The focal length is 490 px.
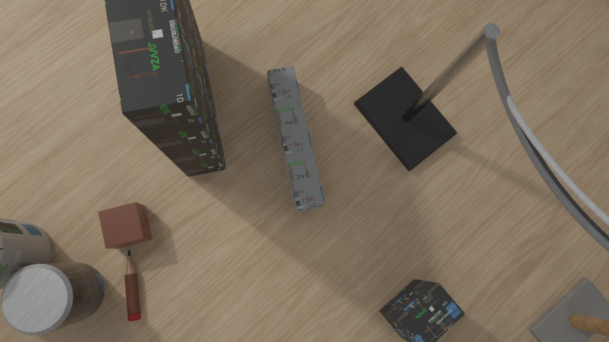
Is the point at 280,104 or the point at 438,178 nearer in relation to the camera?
the point at 280,104

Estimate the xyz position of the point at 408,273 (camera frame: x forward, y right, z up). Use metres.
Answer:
(0.653, 0.139, -0.138)

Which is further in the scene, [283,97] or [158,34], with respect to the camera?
[283,97]

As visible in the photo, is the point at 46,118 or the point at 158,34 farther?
the point at 46,118

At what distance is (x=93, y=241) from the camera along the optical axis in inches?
24.83

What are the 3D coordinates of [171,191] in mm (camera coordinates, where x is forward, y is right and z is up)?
(649, -177, -28)

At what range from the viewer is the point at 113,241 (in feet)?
1.929

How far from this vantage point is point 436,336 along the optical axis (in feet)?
1.782

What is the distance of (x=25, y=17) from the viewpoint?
0.676 meters

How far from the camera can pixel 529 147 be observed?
47.5cm

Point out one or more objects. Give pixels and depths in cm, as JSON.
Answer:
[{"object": "cube", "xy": [125, 225], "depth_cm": 59.2}, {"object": "can", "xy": [51, 296], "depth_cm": 51.2}, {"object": "marker", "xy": [132, 290], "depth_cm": 60.9}, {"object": "box", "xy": [422, 311], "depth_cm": 54.7}]

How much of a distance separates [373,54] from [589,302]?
17.64 inches

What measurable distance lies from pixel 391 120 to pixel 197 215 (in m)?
0.293

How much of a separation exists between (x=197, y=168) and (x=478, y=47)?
14.06 inches

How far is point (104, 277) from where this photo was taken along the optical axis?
0.624m

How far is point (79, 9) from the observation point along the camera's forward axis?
0.683 m

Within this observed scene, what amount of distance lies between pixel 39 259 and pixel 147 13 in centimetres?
37.2

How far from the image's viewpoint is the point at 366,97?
0.675m
